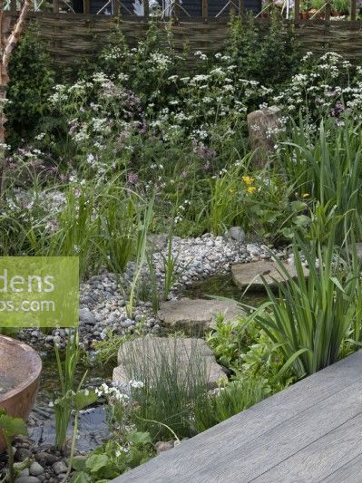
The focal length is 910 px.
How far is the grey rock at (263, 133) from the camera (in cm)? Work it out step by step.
Edge pixels: (257, 109), (263, 166)
Real size ≈ 37.7 cm
Apparent size = sqrt((263 - 257)^2 + (166 - 109)^2) = 57 px
Distance = focal length * real size / apparent size = 910 * 37.7 / 57 = 601.9 cm
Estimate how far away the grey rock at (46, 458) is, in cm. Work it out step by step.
Edge pixels: (35, 456), (57, 461)
Real size ≈ 7.2 cm
Apparent size = sqrt((57 - 35)^2 + (461 - 456)^2) = 23 px
Distance = focal length * real size / apparent size = 910 * 7.2 / 23 = 284.9 cm
